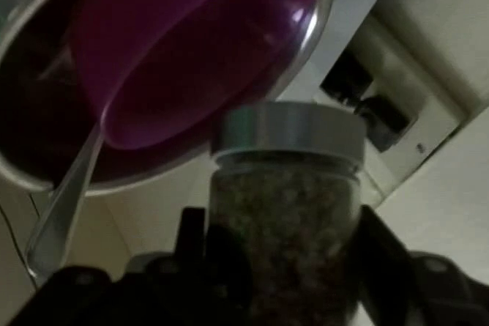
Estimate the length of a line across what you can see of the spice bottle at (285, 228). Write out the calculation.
Actual size ~ 3.8 cm
Edges: (211, 224), (352, 232)
Size in the image = sqrt((352 - 211)**2 + (232 - 224)**2) = 141 px
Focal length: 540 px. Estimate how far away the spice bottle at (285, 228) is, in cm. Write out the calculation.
Distance = focal length * actual size / size in the image = 540 * 3.8 / 141 = 14.6 cm
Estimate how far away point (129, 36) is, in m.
0.197
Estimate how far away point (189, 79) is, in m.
0.285
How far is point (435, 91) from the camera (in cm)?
36.8
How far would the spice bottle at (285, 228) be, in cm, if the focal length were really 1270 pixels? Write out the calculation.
Distance = focal length * actual size / size in the image = 1270 * 3.8 / 141 = 34.2 cm
